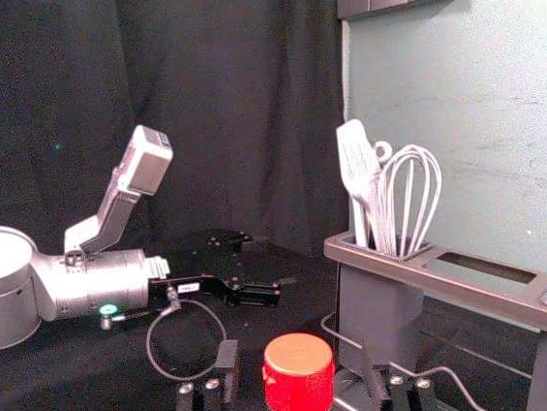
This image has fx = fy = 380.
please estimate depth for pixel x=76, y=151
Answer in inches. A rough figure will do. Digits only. 28
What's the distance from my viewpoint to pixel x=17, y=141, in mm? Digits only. 656
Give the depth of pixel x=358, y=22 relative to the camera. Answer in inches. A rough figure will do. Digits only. 35
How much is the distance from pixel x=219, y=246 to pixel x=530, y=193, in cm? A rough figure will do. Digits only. 60
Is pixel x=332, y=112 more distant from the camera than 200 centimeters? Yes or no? No
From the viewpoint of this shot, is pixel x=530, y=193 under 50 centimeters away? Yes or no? No
